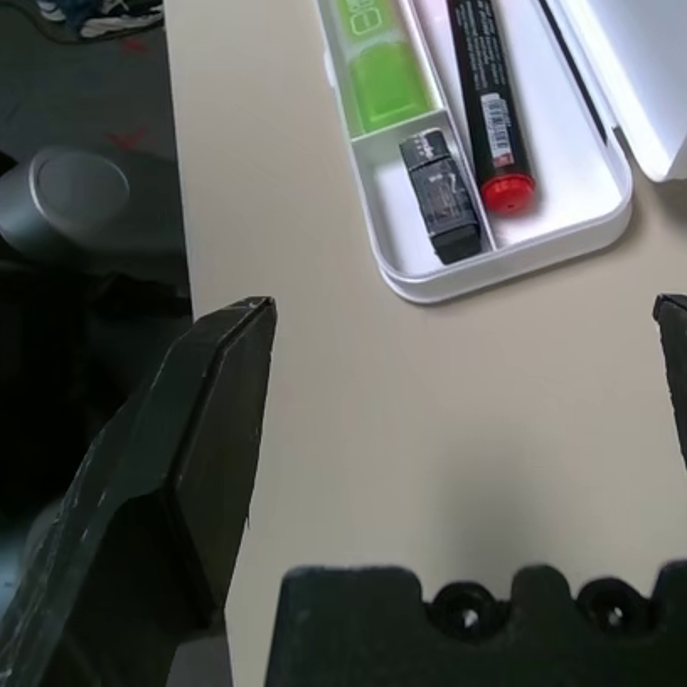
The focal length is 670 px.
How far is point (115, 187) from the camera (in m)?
0.446
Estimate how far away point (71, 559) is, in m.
0.069
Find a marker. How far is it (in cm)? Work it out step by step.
Pixel: (500, 160)
Edge pixels: (460, 80), (508, 69)
Size in pixels = √((508 - 460)² + (80 - 69)²) = 49 px
Physical size ≈ 1.7 cm
Distance from the camera = focal length × physical size / size in pixels = 670 × 1.7 / 49 = 23.2 cm
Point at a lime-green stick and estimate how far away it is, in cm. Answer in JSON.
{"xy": [388, 93], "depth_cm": 24.4}
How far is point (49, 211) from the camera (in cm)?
41.3
